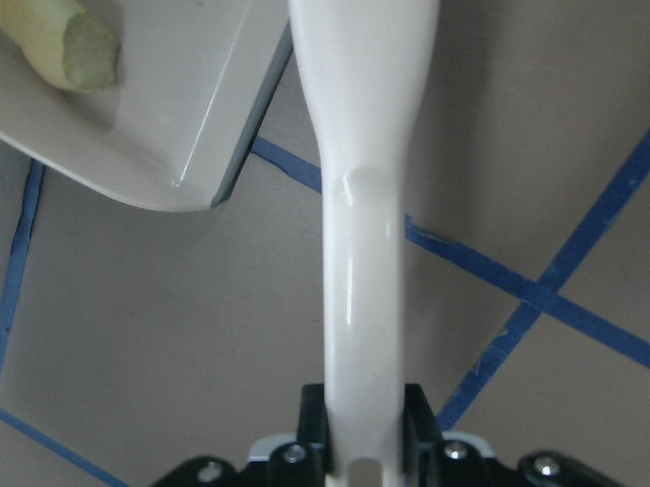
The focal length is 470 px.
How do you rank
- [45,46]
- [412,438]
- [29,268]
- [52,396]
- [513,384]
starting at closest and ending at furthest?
1. [412,438]
2. [45,46]
3. [513,384]
4. [29,268]
5. [52,396]

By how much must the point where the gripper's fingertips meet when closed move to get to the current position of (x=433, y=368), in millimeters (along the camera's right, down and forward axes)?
(37, 1, 62)

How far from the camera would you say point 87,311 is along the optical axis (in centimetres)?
25.9

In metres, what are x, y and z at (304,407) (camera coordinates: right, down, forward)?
(-0.008, 0.050, 0.141)

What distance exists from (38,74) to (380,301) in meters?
0.195

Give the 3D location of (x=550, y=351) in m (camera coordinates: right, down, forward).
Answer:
(0.096, 0.049, 0.206)

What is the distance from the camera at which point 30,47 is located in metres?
0.189

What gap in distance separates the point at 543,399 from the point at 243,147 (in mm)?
177

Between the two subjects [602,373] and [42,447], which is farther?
[42,447]

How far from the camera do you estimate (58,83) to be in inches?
7.65

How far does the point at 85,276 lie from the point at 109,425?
97 millimetres

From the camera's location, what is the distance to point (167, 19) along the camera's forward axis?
7.78 inches

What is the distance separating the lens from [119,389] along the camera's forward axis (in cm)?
27.1

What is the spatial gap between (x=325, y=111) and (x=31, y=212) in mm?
193

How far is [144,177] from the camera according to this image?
0.209 m

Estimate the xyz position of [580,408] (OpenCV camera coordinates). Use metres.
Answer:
(0.112, 0.076, 0.211)

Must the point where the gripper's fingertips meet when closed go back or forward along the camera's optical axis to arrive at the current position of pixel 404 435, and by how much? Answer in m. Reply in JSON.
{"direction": "back", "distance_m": 0.019}

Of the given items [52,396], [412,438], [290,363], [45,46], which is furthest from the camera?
[52,396]

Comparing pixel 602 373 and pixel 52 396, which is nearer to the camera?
pixel 602 373

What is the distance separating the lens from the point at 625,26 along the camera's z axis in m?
0.160

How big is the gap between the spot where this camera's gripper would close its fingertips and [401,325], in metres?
0.042

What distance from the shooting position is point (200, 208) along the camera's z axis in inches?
8.61

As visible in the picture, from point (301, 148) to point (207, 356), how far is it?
12.4 centimetres

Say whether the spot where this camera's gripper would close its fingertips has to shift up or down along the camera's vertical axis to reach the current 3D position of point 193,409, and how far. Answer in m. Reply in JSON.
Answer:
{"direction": "down", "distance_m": 0.035}

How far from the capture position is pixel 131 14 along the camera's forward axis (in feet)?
0.660

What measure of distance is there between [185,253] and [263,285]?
0.140ft

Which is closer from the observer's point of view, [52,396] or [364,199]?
[364,199]
